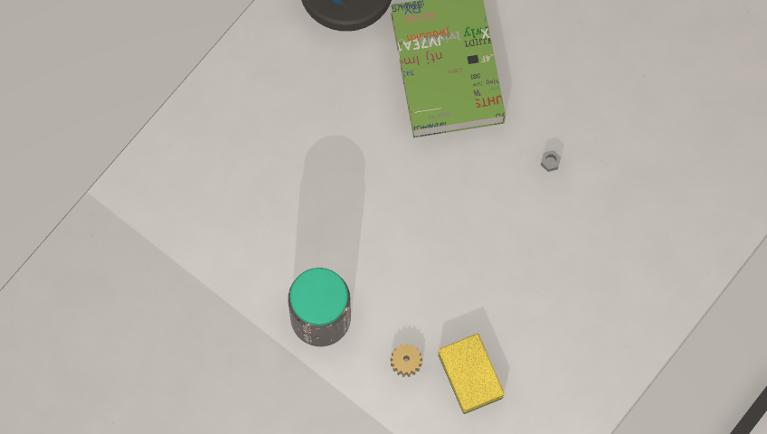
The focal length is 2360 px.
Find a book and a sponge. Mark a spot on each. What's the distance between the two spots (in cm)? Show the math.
Book: pixel (447, 65), depth ≈ 339.9 cm
Sponge: pixel (470, 373), depth ≈ 327.7 cm
Offset in the image plane ≈ 43.7 cm
Depth offset = 339.9 − 327.7 = 12.2 cm
Total distance = √(offset in the image plane² + depth offset²) = √(43.7² + 12.2²) = 45.4 cm
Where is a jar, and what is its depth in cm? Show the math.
Pixel: (319, 306)
Edge pixels: (290, 310), (350, 303)
Size in the image = √((350 − 290)² + (310 − 303)²) = 60 px
Actual size ≈ 8.2 cm
Distance = focal length × actual size ÷ size in the image = 2360 × 8.2 ÷ 60 = 322.5 cm
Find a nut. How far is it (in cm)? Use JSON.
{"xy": [553, 155], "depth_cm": 338.8}
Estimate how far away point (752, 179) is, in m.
3.390
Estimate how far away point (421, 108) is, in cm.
338.0
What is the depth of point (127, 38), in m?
4.138
